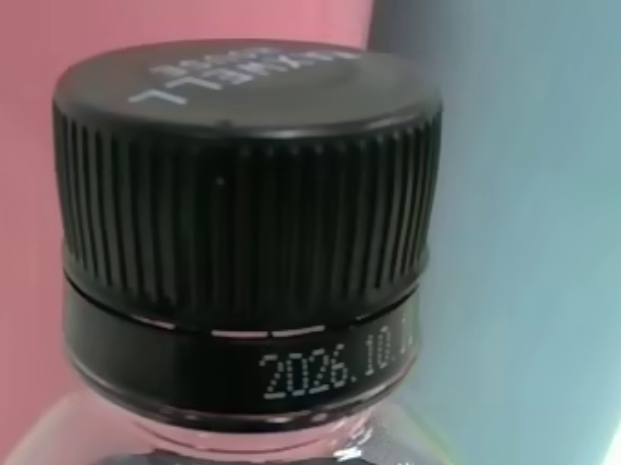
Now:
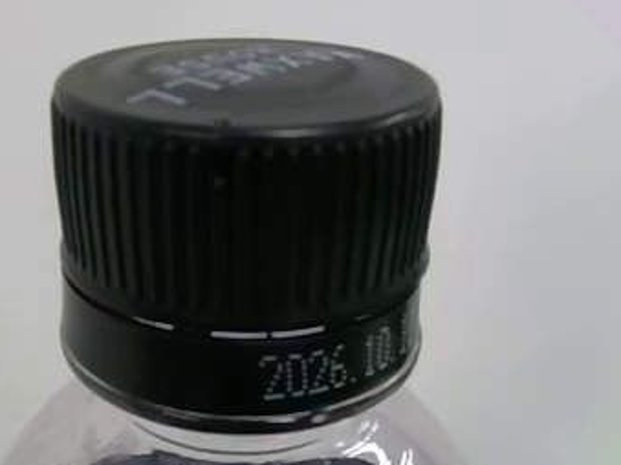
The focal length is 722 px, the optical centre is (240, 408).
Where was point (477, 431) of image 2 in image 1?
out of view
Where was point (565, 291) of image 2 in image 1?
out of view
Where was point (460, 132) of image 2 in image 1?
out of view
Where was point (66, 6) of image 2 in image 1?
out of view
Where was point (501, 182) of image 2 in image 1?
out of view
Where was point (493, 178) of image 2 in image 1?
out of view
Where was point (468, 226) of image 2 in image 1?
out of view
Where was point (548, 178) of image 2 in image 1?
out of view
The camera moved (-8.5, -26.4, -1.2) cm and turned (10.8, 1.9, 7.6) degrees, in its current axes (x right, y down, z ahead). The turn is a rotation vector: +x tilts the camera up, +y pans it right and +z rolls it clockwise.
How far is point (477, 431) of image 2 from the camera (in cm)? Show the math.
Same point in image 1: out of view, so can't triangulate
Depth ≈ 32.9 cm
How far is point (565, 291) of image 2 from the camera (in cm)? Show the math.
Same point in image 1: out of view, so can't triangulate
Depth ≈ 33.2 cm
